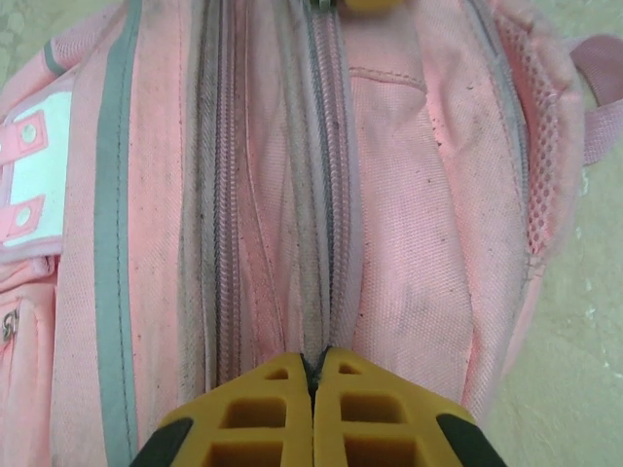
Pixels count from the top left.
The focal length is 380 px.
Robot, is the zip at <330, 243> under 8.3 cm from your finger tips? (Y/N)

Y

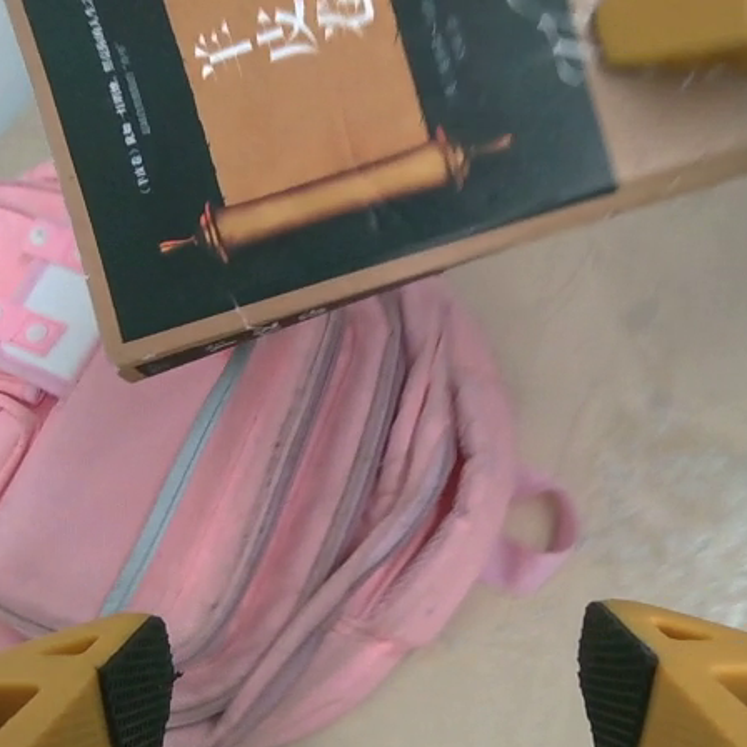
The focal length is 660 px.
Robot, is the book at <339, 150> under 20 cm from your finger tips? (Y/N)

Y

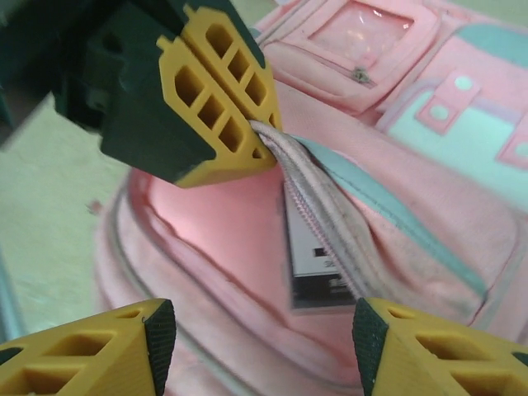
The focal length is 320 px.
Robot, is the school supplies at <318, 264> under 5.7 cm from your finger tips? (Y/N)

N

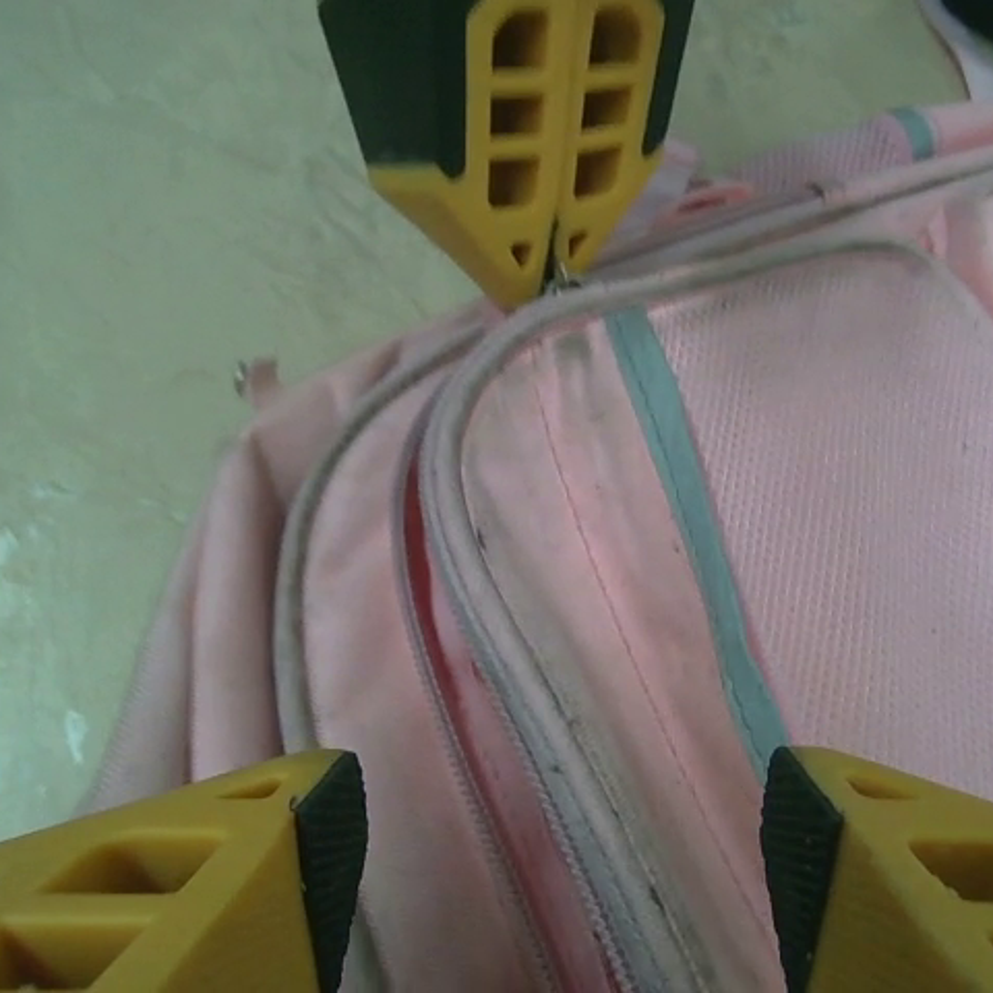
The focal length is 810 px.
Robot, is the backpack at <834, 476> under 24 cm from your finger tips? (Y/N)

Y

